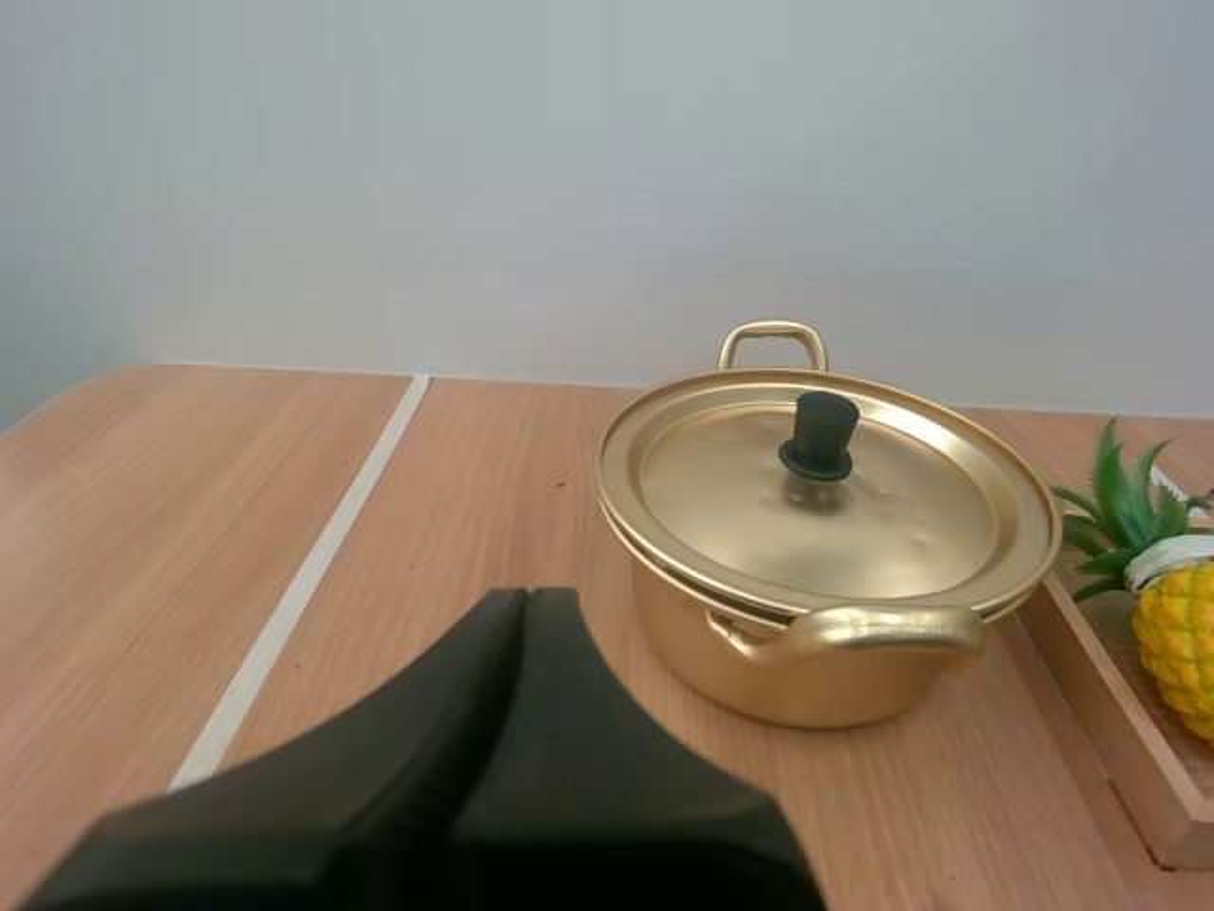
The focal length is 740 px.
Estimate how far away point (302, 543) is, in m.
0.349
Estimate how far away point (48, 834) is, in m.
0.227
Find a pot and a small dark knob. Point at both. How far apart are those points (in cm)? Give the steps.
Pot: pixel (827, 532), depth ~ 25.4 cm
Small dark knob: pixel (816, 454), depth ~ 27.4 cm
Gap across the image ~ 2.7 cm
Depth gap = 27.4 - 25.4 = 2.0 cm
Total distance = sqrt(gap across the image**2 + depth gap**2) = sqrt(2.7**2 + 2.0**2) = 3.4 cm
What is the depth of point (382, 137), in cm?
41.7
